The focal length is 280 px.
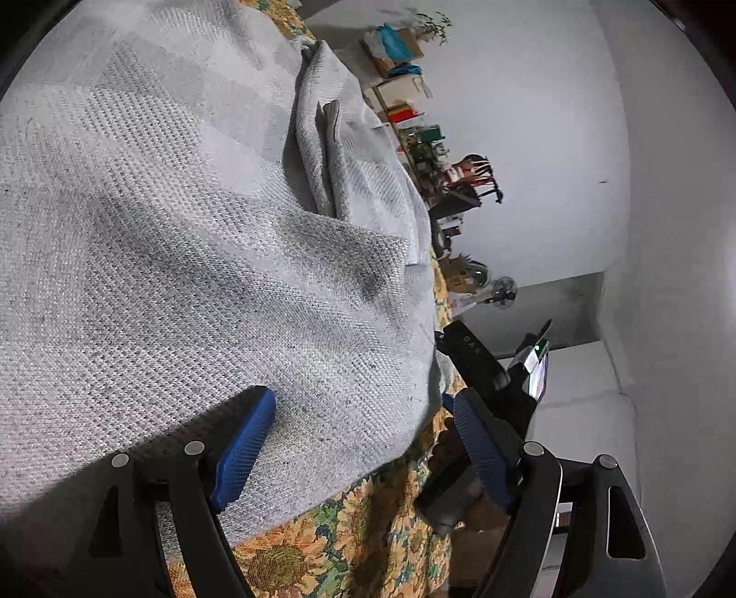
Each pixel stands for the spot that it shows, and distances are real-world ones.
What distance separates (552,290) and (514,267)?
2.374 ft

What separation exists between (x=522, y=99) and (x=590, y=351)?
3.335 meters

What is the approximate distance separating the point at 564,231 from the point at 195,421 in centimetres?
336.4

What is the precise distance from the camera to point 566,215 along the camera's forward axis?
2294 millimetres

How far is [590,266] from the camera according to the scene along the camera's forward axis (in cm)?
268.6

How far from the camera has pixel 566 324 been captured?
350.8 cm

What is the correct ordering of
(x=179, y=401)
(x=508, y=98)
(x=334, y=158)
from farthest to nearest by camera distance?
(x=508, y=98)
(x=334, y=158)
(x=179, y=401)

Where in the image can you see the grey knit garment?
(193, 258)

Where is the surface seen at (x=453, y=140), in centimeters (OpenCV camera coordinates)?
(75.0, -149.0, 201.7)

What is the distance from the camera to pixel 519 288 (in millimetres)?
3140

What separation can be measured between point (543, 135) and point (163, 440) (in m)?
2.867

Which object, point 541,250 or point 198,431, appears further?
point 541,250

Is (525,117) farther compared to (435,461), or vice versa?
(525,117)

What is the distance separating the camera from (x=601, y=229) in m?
2.281

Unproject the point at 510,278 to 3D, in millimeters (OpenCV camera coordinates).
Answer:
(1727, -443, 3049)

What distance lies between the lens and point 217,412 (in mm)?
103

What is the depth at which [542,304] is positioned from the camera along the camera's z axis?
328.7cm

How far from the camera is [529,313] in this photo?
3.438 metres
